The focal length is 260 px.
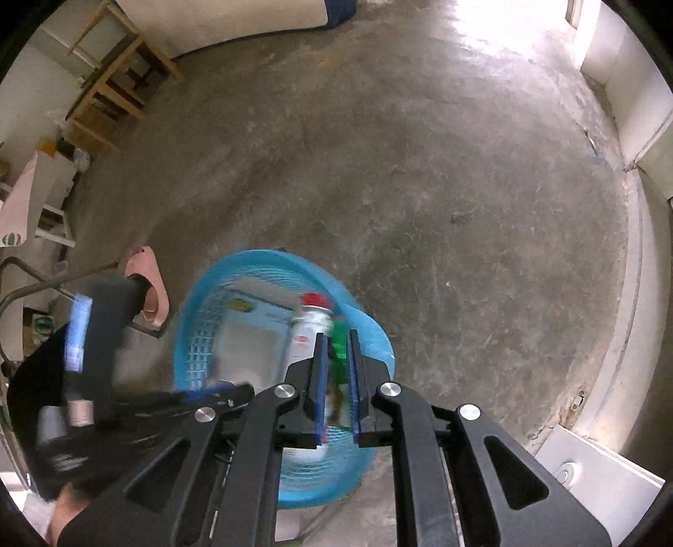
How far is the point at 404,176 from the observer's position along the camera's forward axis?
0.48m

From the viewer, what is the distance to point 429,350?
1.303 ft

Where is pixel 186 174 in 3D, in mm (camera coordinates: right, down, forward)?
(-457, -322, 660)

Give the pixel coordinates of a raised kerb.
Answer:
(631, 253)

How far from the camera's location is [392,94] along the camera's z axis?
541mm

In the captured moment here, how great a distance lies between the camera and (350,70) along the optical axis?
0.60m

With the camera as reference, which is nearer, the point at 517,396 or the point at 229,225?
the point at 517,396

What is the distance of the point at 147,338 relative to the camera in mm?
557

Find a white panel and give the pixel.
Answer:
[597,466]

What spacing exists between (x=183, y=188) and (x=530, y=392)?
984 millimetres

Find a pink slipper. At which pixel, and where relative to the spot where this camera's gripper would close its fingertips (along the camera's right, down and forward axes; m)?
[145,265], offset (-0.493, -0.072, 0.414)

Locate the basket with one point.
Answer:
(253,256)

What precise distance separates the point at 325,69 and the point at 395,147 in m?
0.44

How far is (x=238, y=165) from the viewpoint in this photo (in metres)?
0.60

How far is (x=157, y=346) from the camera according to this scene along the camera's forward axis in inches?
21.24

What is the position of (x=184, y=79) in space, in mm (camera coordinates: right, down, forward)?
(-837, -1114, 937)

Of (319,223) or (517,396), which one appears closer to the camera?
(517,396)

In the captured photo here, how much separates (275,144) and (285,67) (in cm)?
42.8

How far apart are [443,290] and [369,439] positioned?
0.38 meters

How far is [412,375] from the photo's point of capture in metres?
0.39

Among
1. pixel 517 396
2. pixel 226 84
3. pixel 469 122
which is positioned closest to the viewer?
pixel 517 396
